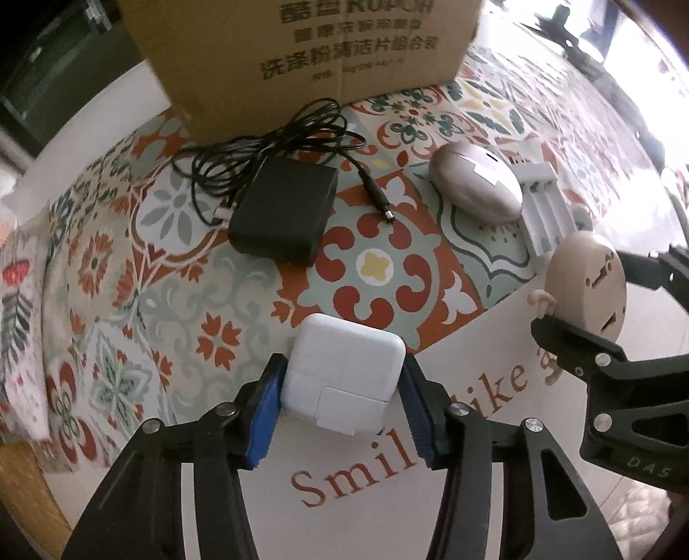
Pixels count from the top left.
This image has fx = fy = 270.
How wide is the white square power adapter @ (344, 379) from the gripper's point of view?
around 4.2 cm
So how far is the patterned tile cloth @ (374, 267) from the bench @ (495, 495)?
around 16.4 cm
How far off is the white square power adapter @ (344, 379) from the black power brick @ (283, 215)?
around 7.6 cm
